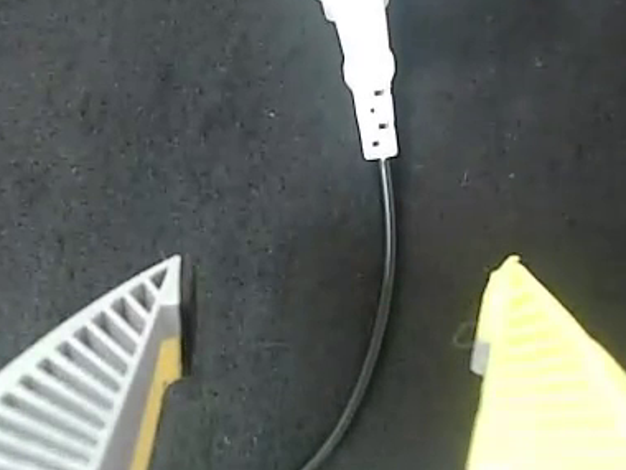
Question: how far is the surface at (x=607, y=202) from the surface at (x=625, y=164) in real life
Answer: 0.9 cm

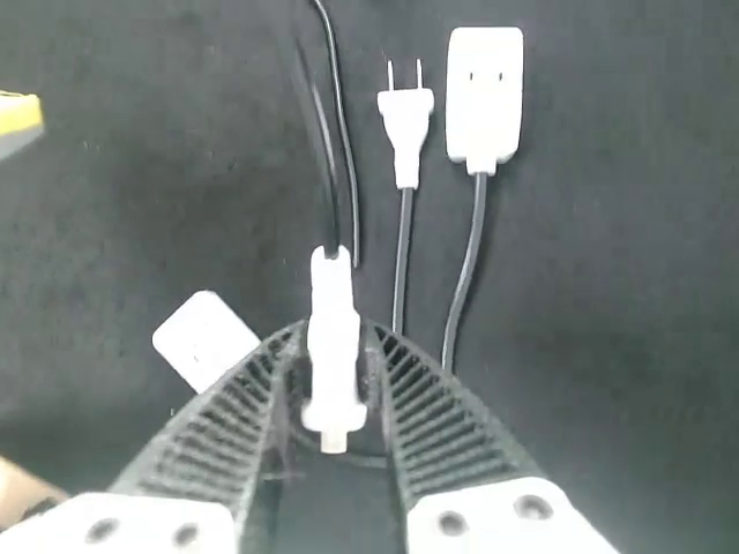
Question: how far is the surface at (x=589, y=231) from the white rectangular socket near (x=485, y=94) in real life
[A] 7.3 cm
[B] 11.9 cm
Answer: [A]

